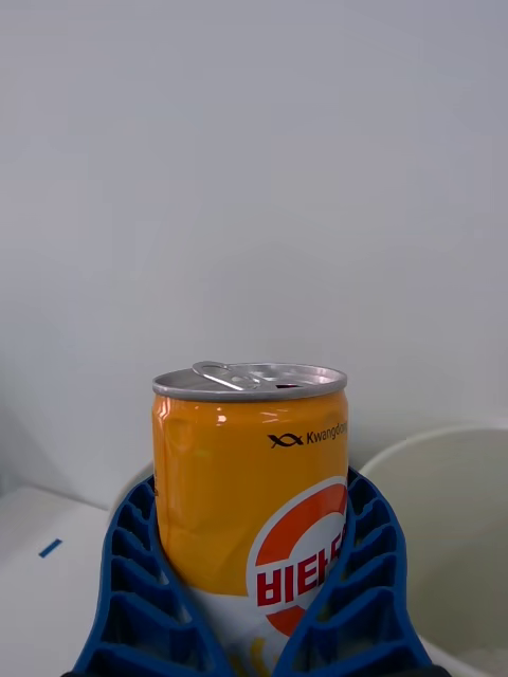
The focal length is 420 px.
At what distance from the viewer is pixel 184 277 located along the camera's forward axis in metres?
0.468

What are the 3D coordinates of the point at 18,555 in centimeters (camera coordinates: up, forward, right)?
(-36.0, 68.2, -38.9)

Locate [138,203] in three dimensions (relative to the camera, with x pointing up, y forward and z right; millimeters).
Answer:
(152, 463, -128)

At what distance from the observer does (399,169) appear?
32.2cm

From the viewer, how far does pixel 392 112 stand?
311mm

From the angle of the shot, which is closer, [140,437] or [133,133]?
[133,133]

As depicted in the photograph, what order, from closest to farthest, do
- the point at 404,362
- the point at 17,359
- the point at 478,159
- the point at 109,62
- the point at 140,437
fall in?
the point at 478,159 → the point at 404,362 → the point at 109,62 → the point at 140,437 → the point at 17,359

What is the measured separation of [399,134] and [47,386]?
63.3 centimetres

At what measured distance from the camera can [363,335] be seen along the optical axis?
1.236ft

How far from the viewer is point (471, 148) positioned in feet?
0.962

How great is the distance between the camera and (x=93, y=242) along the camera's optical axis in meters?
0.519

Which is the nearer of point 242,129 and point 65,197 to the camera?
point 242,129

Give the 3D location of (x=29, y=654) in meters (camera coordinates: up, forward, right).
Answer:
(-0.384, 0.502, -0.272)

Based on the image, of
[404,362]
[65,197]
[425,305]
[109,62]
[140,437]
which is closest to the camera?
[425,305]

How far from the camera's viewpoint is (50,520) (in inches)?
29.67

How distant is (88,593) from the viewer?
22.42 inches

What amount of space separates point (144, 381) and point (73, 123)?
0.322 m

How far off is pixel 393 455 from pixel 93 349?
0.434 metres

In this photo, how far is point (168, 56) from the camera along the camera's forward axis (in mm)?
383

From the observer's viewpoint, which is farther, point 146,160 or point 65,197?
point 65,197

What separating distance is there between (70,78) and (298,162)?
283 millimetres

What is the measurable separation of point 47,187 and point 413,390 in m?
0.493

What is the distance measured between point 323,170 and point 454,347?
185 mm
